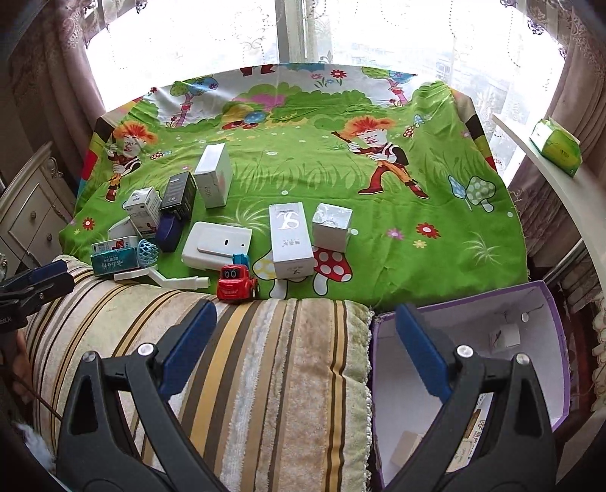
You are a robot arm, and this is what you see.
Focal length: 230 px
[request] What gripper opening do I need for the tall white box seen at <291, 240>?
[reply] 4.1cm
[request] Do you know how wide the silver box seen at <331, 226> is?
[reply] 4.0cm
[request] Is the striped cushion seen at <264, 359> nearer the camera than the tall white box seen at <291, 240>, or is it the reverse?
[reply] the striped cushion
[request] How long would the tall white box seen at <291, 240> be if I held it up to a ruler?
[reply] 9.4cm
